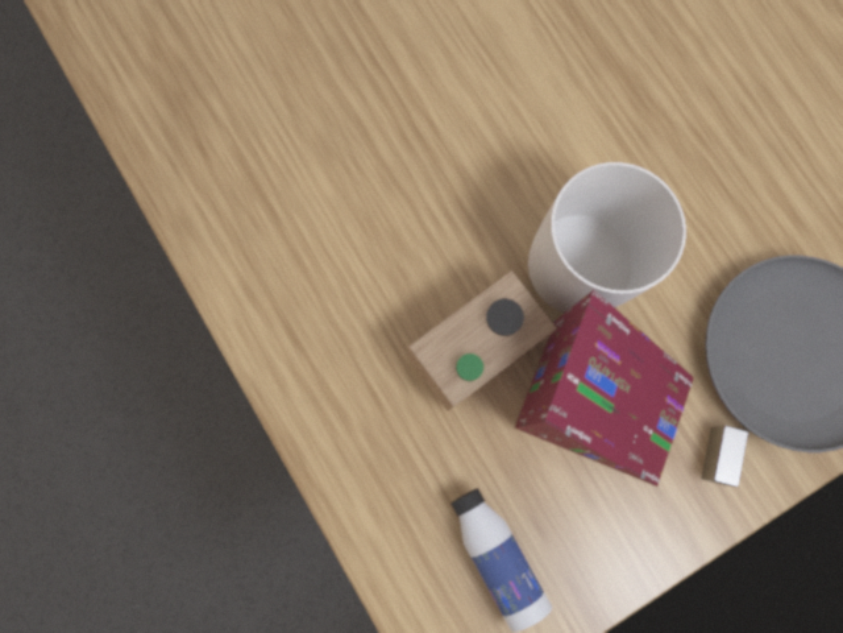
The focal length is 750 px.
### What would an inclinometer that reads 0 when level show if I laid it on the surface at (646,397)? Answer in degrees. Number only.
45

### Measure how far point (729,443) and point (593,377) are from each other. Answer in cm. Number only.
18

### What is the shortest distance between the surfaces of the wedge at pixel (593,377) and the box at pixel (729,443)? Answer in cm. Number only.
3

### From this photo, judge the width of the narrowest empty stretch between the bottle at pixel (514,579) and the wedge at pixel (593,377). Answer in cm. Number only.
7

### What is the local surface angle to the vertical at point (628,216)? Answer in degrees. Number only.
2

